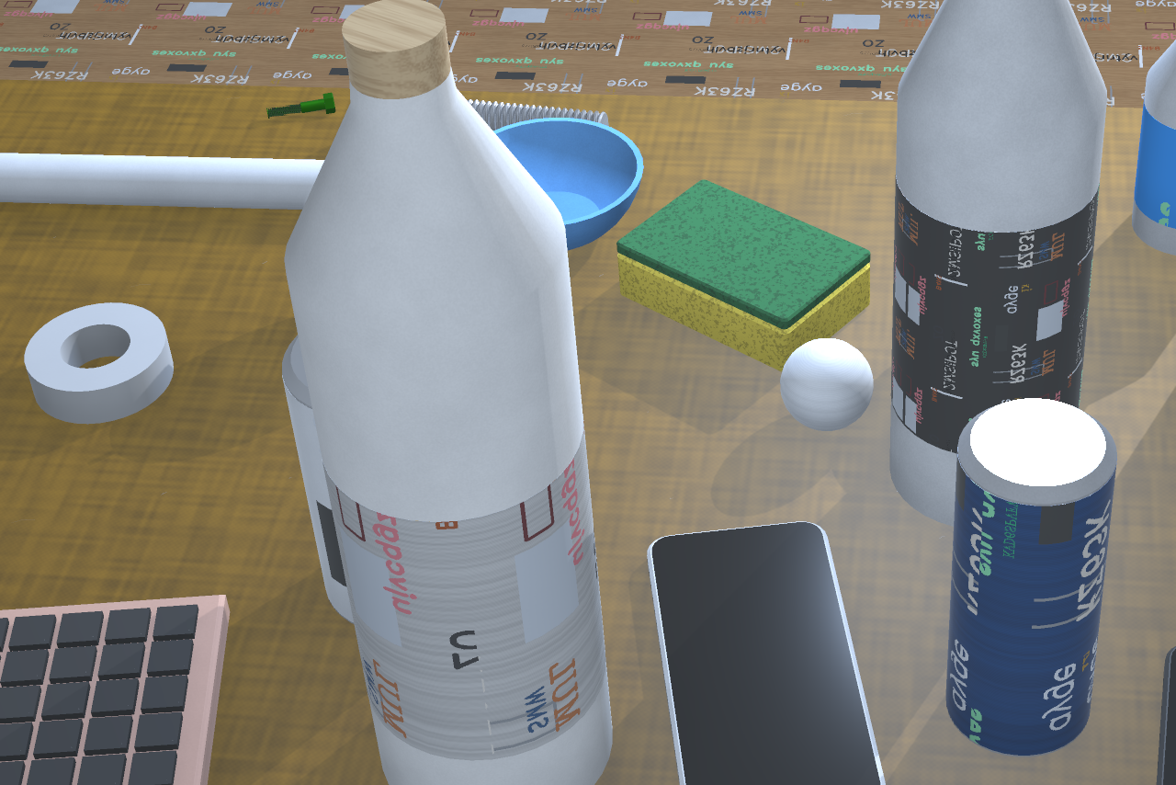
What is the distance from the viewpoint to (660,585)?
0.897 meters

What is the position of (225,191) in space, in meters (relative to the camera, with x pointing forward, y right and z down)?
(1.118, -0.180, -0.100)

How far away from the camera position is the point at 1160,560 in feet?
2.952

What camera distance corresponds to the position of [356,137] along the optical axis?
0.663 metres

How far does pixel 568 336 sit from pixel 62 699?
0.279 metres

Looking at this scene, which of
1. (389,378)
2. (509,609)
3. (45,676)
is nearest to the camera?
(389,378)

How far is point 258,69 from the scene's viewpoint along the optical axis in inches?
111.57

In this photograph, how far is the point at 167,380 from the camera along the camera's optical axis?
1028 millimetres

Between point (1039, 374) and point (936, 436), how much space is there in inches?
2.00

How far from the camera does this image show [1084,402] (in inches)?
38.43

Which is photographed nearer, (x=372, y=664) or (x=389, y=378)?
(x=389, y=378)

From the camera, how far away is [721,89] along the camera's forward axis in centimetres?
272.3

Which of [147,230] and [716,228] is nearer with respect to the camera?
[716,228]

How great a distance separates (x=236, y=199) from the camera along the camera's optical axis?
112.0 centimetres

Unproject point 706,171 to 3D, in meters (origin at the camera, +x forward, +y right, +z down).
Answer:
(1.131, 0.059, -0.111)

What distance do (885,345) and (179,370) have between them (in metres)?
0.323

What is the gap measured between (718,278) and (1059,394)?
0.607 feet
